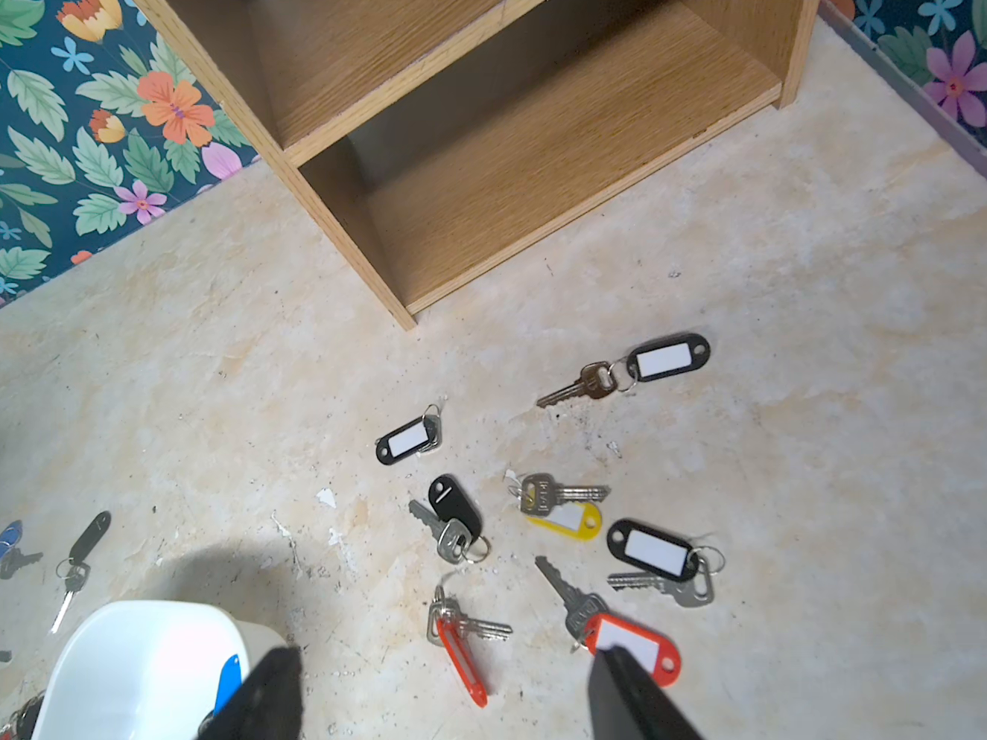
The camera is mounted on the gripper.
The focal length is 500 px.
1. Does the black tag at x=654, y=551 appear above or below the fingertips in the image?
above
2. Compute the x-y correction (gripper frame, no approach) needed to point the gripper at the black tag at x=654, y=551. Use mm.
122 mm right, 110 mm down
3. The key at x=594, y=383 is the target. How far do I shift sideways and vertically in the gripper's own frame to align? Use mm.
106 mm right, 55 mm down
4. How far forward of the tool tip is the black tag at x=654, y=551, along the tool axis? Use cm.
14.9 cm
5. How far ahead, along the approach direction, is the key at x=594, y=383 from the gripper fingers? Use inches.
9.2 in
